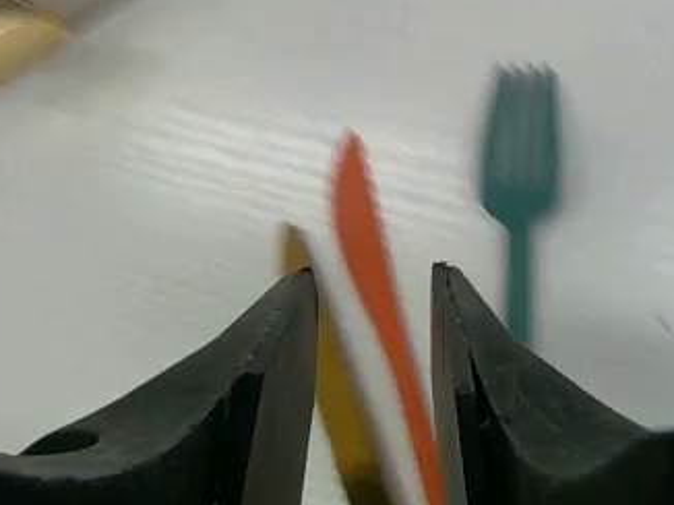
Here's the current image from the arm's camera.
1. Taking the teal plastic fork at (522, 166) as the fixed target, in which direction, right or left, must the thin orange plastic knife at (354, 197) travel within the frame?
Right
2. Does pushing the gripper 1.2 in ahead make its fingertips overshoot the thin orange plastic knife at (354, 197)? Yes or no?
No
